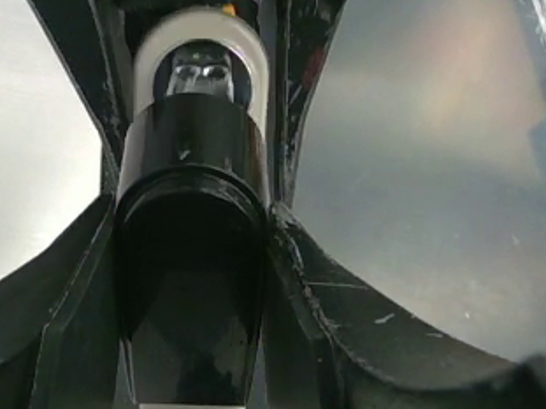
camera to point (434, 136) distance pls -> 25.7 inches
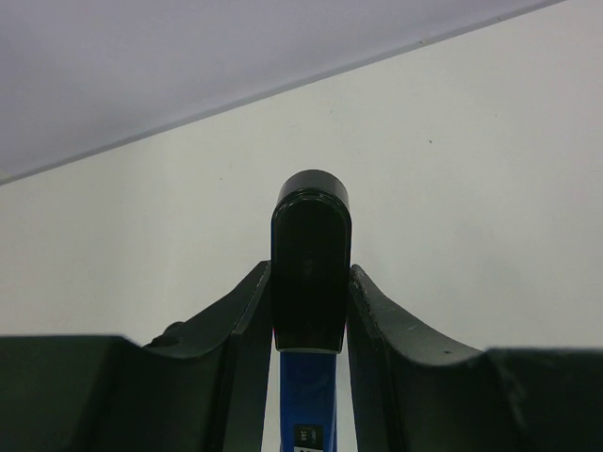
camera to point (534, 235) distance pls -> 12.8 inches
